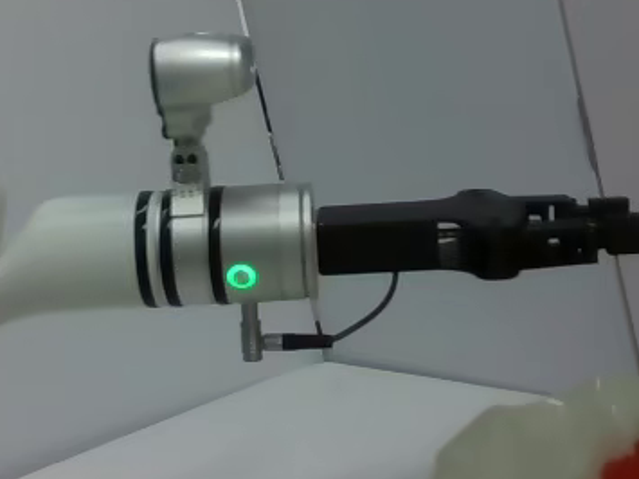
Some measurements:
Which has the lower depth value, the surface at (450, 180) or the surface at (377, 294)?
The surface at (450, 180).
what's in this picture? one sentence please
a white and silver robot arm with a black gripper stretches sideways in front of pale grey panels, with a blurry whitish and red object in the bottom right corner.
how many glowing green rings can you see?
there's one glowing green ring.
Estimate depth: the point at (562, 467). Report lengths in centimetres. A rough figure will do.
60 cm.
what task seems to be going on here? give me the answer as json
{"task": "unclear", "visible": "a robot arm with a gripper held out over a white surface, not clearly handling anything"}
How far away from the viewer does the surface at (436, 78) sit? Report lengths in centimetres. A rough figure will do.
82 cm.
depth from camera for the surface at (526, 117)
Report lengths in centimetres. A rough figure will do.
75 cm.
